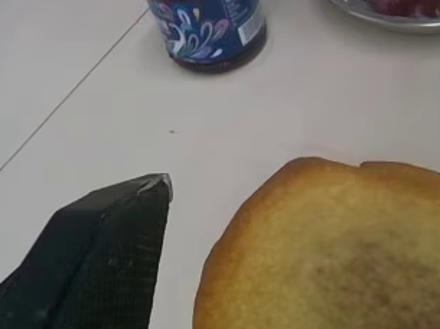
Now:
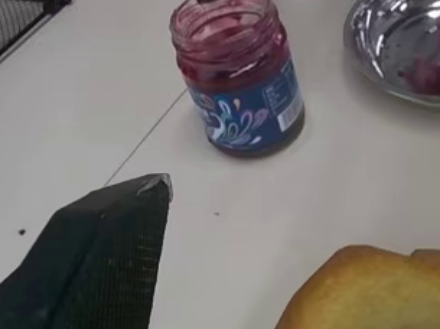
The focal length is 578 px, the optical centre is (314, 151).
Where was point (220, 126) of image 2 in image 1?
[179, 38]
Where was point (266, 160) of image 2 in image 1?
[226, 75]
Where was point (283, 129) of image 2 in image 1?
[244, 42]
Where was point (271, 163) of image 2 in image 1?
[232, 78]
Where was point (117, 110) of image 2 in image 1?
[75, 31]
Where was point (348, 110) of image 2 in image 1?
[308, 32]
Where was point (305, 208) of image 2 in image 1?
[260, 126]
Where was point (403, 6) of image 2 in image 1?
out of view
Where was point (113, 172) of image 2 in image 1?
[69, 91]
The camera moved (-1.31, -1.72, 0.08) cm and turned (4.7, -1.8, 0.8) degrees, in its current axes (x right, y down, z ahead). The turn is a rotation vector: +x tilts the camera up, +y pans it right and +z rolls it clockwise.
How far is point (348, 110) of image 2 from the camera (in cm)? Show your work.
Match in image 1: (308, 32)
Lens distortion: small
Corrected for the turn = (308, 32) rotated by (-4.7, 1.8, -0.8) degrees = (325, 81)
Parallax in y = 81 - 110 = -29 px
Pixels from centre = 81 - 151 = -70 px
Depth = (focal length * move down - pixels from centre * move ahead) / parallax = (578 * (-1.72) - (-70) * 0.08) / (-29) = (-994.16 - (-5.6)) / (-29) = -988.56 / (-29) = 34.1 cm
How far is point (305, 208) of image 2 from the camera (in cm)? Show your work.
Match in image 1: (260, 126)
Lens distortion: small
Corrected for the turn = (260, 126) rotated by (-4.7, 1.8, -0.8) degrees = (278, 174)
Parallax in y = 174 - 208 = -34 px
Pixels from centre = 174 - 151 = 23 px
Depth = (focal length * move down - pixels from centre * move ahead) / parallax = (578 * (-1.72) - 23 * 0.08) / (-34) = (-994.16 - 1.84) / (-34) = -996 / (-34) = 29.3 cm
